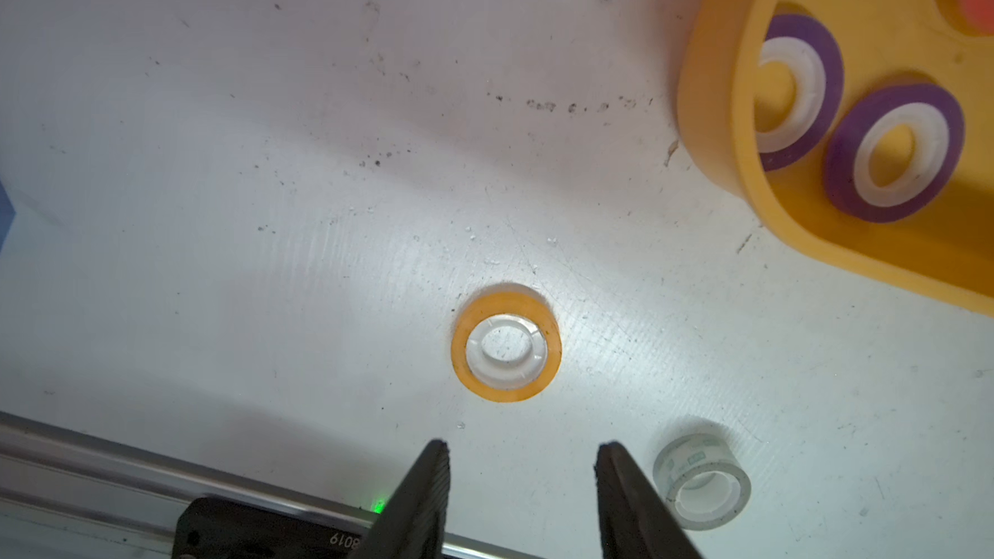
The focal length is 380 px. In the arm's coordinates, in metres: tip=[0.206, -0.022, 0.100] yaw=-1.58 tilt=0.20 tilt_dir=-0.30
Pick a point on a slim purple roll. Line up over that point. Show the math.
Slim purple roll: at (871, 109)
Spot straight below the gripper: (509, 313)
Error right in the picture ≈ 0.149 m
Error up in the picture ≈ 0.084 m
Picture right, in the arm's axes = (cos(yaw), sin(yaw)) = (cos(-1.58), sin(-1.58)) = (-0.009, -1.000)
Picture up, in the arm's axes = (-sin(yaw), cos(yaw)) = (1.000, -0.009)
Move = error right · picture right + error up · picture up = 0.149 · (-0.009, -1.000) + 0.084 · (1.000, -0.009) = (0.083, -0.150) m
Target = tip + move = (0.206, -0.022) + (0.083, -0.150) = (0.289, -0.172) m
Length of the move = √(0.083² + (-0.150)²) = 0.171 m
Lined up before moving (within 0.02 m)? 0.171 ≥ 0.02, so no
